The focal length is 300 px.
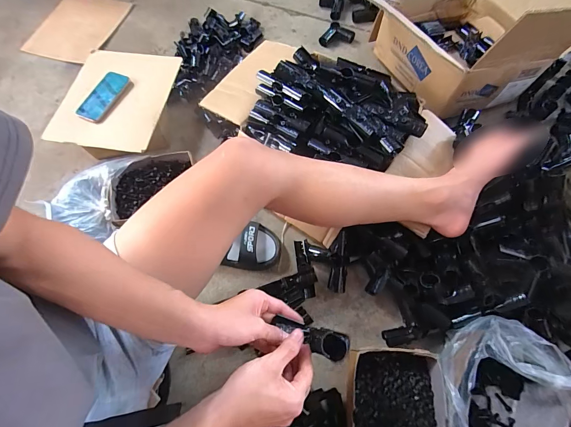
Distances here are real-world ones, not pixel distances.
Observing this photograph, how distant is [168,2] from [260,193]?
1.072m

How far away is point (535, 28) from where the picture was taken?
22.40 inches

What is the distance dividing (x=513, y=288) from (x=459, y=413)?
0.236m

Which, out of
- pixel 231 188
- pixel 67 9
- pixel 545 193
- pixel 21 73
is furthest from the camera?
pixel 67 9

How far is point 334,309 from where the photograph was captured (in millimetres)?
651

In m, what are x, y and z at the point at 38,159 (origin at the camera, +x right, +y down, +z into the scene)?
(-0.659, -0.145, 0.813)

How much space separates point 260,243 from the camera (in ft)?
2.276

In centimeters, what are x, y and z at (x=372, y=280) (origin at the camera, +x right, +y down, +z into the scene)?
(17.8, 13.7, 62.3)

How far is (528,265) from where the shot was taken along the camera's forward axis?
538 millimetres

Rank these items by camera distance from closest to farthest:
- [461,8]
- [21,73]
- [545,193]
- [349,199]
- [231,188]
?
[231,188]
[349,199]
[545,193]
[461,8]
[21,73]

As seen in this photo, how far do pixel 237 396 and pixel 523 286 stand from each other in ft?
1.714

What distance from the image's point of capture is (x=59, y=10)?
1089 millimetres

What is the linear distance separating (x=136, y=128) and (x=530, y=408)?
990 millimetres

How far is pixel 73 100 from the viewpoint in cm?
74.5

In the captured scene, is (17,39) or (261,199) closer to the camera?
(261,199)

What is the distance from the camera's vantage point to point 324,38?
36.76 inches

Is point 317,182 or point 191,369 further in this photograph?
point 191,369

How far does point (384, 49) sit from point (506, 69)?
0.311 metres

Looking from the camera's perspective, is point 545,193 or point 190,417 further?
point 545,193

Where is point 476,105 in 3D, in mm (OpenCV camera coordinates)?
(455, -258, 728)

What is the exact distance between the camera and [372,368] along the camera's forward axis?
563 mm

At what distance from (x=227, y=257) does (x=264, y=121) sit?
31.1cm

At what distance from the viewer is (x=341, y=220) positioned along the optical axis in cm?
53.6
